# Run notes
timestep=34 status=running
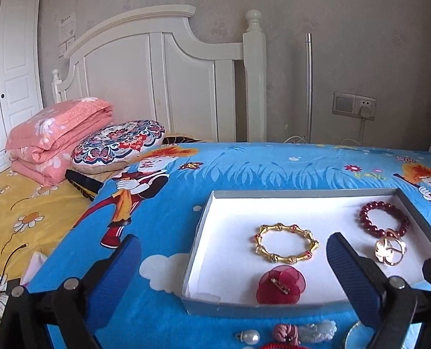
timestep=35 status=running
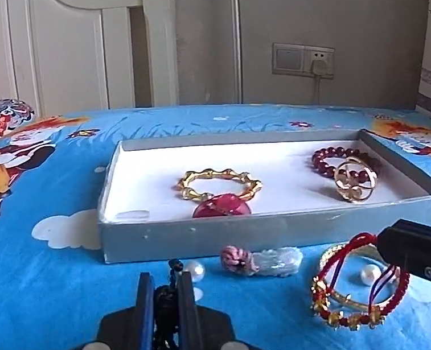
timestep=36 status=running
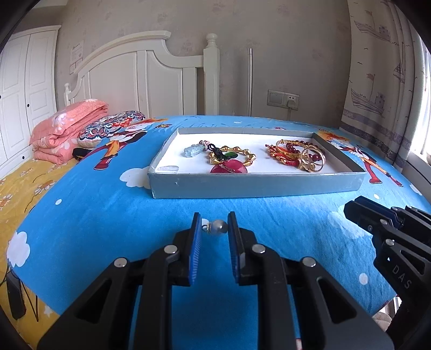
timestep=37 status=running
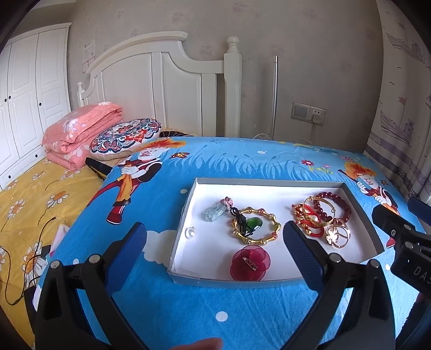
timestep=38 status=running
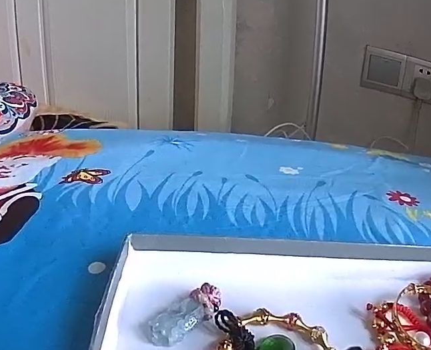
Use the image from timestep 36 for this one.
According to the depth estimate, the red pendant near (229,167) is 0.184 metres from the camera.
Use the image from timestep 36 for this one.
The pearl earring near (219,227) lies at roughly 0.114 metres from the camera.
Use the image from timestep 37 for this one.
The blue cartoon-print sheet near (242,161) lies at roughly 0.386 metres from the camera.
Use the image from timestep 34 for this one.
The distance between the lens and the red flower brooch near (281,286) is 0.173 metres.
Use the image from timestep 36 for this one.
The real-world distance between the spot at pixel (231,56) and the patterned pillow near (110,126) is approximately 0.693 metres.
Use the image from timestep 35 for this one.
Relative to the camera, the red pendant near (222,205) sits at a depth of 0.255 metres.
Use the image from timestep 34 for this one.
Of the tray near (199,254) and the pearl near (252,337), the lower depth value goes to the pearl.
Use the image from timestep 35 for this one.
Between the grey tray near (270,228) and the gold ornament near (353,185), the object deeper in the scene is the gold ornament.
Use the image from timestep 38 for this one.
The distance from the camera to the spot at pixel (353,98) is 0.814 metres.
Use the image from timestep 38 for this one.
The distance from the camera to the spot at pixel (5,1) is 0.845 metres.
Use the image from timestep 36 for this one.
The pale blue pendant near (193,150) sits 0.256 metres from the camera.
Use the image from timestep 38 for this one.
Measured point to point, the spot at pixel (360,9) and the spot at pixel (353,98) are 0.187 metres apart.
